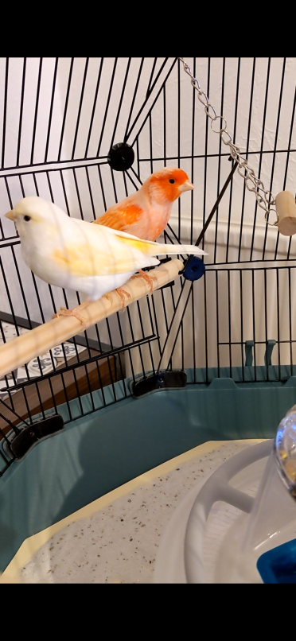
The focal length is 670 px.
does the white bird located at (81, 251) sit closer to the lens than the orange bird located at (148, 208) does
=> yes
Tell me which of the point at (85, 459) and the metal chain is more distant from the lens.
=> the point at (85, 459)
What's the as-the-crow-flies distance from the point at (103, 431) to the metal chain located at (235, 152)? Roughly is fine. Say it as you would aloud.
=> two hundred seventy-five millimetres
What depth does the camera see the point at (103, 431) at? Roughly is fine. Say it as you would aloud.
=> five hundred ninety-nine millimetres
